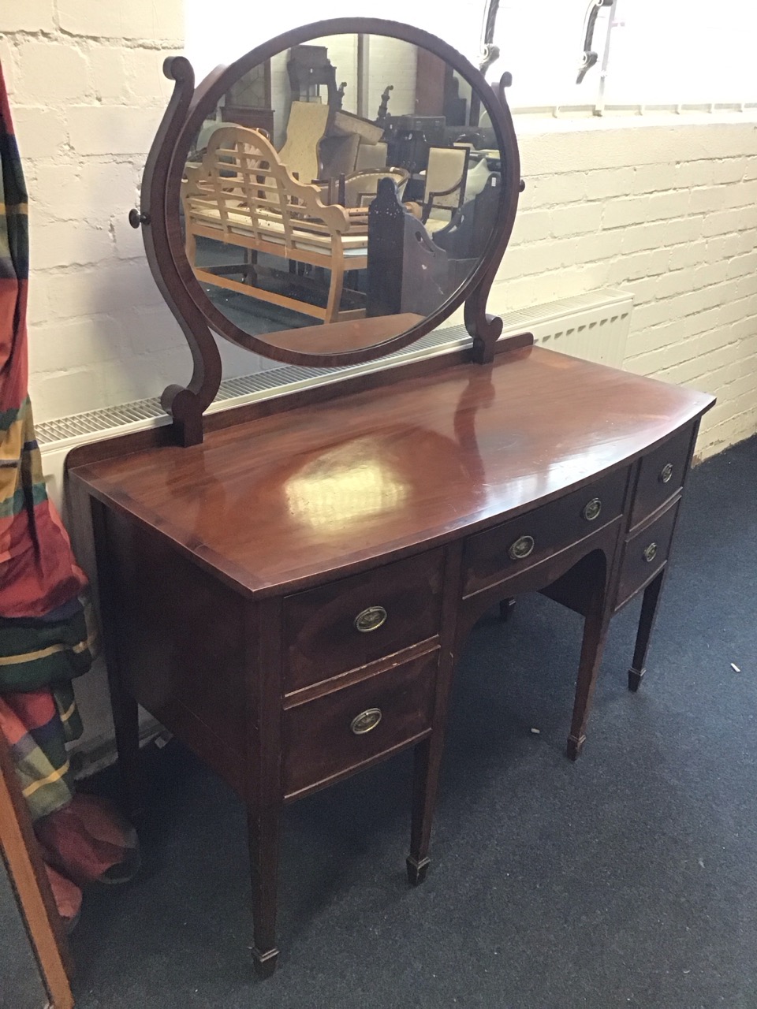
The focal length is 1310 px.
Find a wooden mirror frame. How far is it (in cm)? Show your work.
Position in the image: (180, 269)
Endpoints: (159, 284), (511, 123)
Size in the image = sqrt((511 - 159)**2 + (284 - 123)**2) = 387 px
Actual size ~ 73.6 cm
Depth = focal length * actual size / size in the image = 1310 * 73.6 / 387 = 249.1 cm
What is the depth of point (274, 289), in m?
2.622
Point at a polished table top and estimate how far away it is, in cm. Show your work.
Position in the image: (392, 463)
Endpoints: (109, 504), (710, 397)
Size in the image = sqrt((710 - 109)**2 + (504 - 397)**2) = 610 px
Actual size ~ 116.0 cm
Depth = focal length * actual size / size in the image = 1310 * 116.0 / 610 = 249.1 cm
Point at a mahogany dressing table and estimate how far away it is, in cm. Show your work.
Position in the image: (359, 507)
Endpoints: (259, 966), (500, 90)
Size in the image = sqrt((500 - 259)**2 + (966 - 90)**2) = 909 px
Actual size ~ 170.7 cm
Depth = focal length * actual size / size in the image = 1310 * 170.7 / 909 = 246.0 cm
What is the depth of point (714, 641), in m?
3.597
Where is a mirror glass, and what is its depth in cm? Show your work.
Position in the image: (341, 191)
Endpoints: (214, 307), (465, 80)
Size in the image = sqrt((465 - 214)**2 + (307 - 80)**2) = 338 px
Actual size ~ 67.9 cm
Depth = focal length * actual size / size in the image = 1310 * 67.9 / 338 = 263.2 cm
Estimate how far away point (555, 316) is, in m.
3.448
